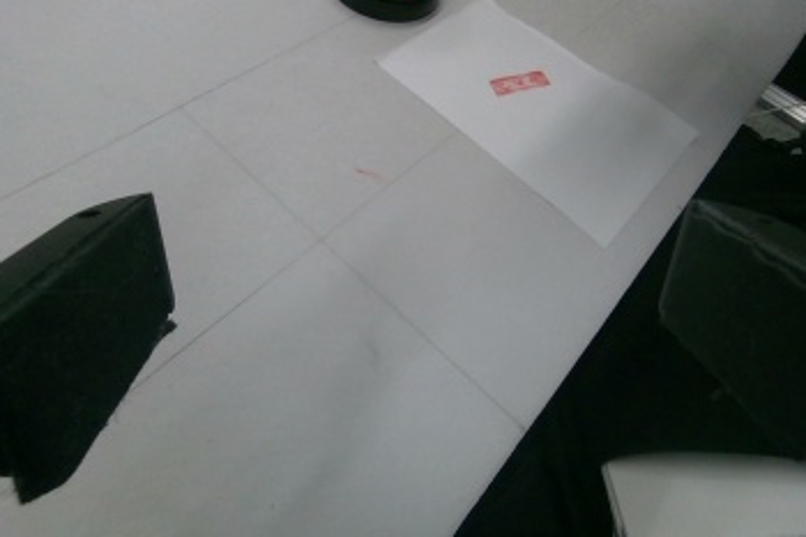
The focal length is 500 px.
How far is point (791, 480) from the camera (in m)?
0.20
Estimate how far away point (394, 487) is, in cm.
16.6
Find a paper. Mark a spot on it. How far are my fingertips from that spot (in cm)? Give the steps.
Where the fingertips would meet: at (404, 238), depth: about 10.8 cm
Paper: at (576, 132), depth: about 26.7 cm
Forward = object depth - fingertip depth = 26.7 - 10.8 = 15.9 cm
Right of the fingertips: about 9.9 cm
Down from the fingertips: about -6.4 cm
Total distance = sqrt(forward^2 + right^2 + down^2) = sqrt(15.9^2 + 9.9^2 + (-6.4)^2) = 19.8 cm
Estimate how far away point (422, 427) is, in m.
0.18
